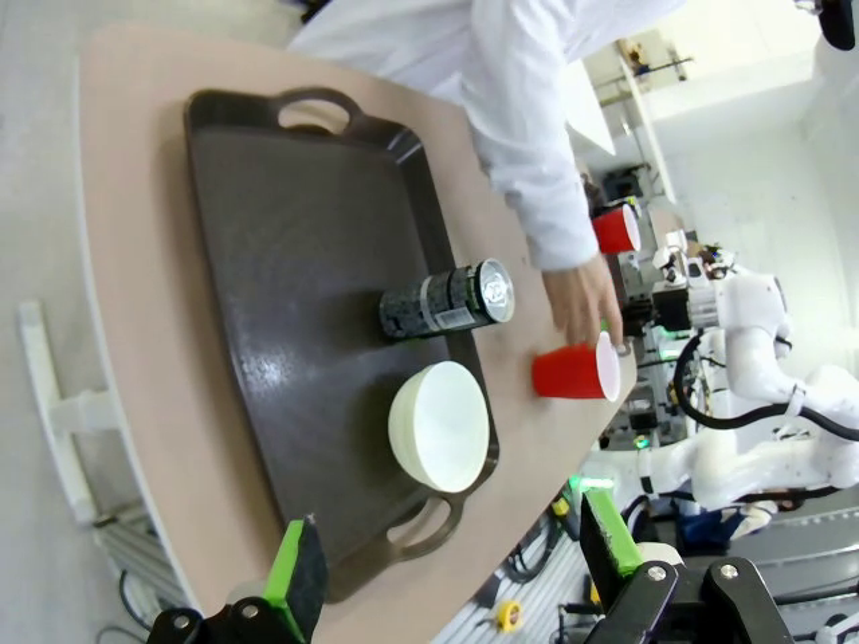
breadth of the Pepsi can seen at (450, 299):
1.9 inches
the Pepsi can seen at (450, 299) length estimate:
4.7 inches
the Pepsi can seen at (450, 299) depth estimate:
14.8 inches
real distance the white bowl seen at (442, 424) to the Pepsi can seen at (450, 299):
4.2 inches
